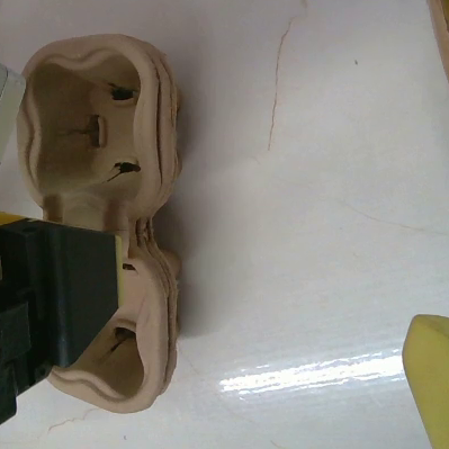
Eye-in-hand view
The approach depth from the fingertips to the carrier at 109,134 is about 19.8 cm.
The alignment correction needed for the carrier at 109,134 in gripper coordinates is 4.9 cm left and 3.0 cm down.
